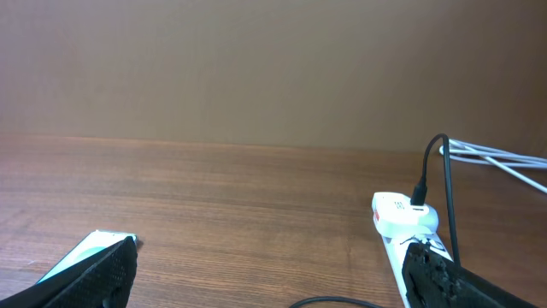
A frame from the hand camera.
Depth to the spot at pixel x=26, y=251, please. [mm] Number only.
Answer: 343
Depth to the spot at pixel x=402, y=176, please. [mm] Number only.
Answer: 523
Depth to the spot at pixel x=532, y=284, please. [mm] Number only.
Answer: 307
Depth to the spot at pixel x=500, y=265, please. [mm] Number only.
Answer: 329
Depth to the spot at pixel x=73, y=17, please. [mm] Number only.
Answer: 569
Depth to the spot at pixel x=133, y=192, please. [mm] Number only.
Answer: 464
